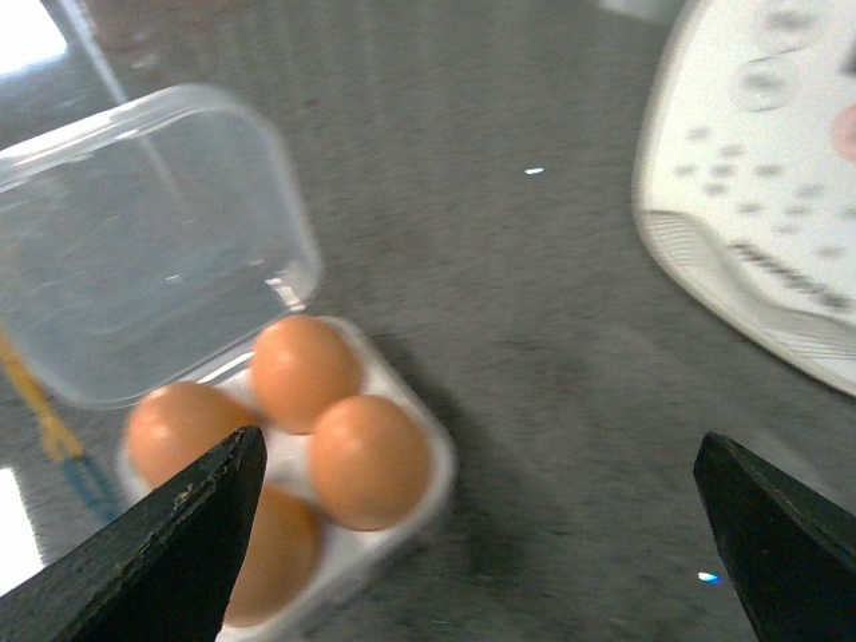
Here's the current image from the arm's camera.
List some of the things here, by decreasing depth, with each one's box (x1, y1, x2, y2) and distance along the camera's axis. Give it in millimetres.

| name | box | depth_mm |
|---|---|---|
| brown egg | [250, 316, 362, 435] | 197 |
| white plastic device | [634, 0, 856, 395] | 196 |
| brown egg | [126, 381, 259, 487] | 180 |
| clear plastic egg carton | [118, 317, 456, 642] | 173 |
| brown egg | [308, 396, 431, 531] | 168 |
| brown egg | [225, 484, 322, 627] | 159 |

